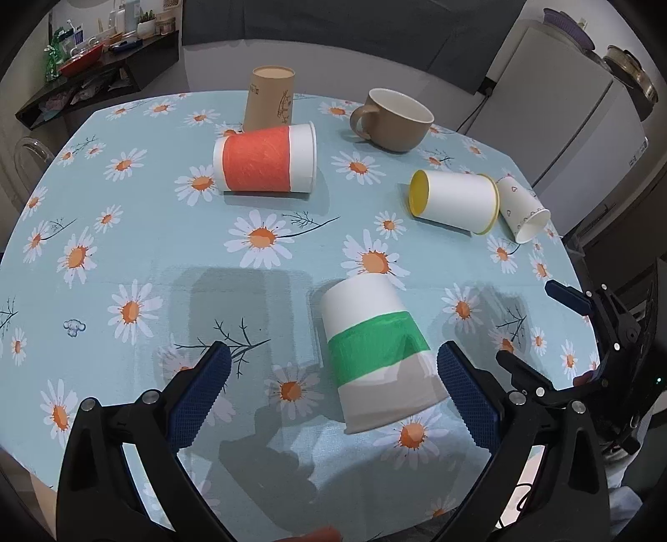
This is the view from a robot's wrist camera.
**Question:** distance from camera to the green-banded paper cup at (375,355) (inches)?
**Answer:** Roughly 5.2 inches.

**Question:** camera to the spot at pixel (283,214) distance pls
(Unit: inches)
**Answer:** It's roughly 9.3 inches from the lens.

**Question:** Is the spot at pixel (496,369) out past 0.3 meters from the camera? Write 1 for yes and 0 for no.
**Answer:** 0

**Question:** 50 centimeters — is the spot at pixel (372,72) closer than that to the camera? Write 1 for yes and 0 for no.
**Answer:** 0

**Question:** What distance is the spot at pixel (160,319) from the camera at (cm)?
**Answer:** 16.4 centimeters, roughly.

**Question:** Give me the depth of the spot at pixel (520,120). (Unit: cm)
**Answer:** Around 64.4 centimeters.

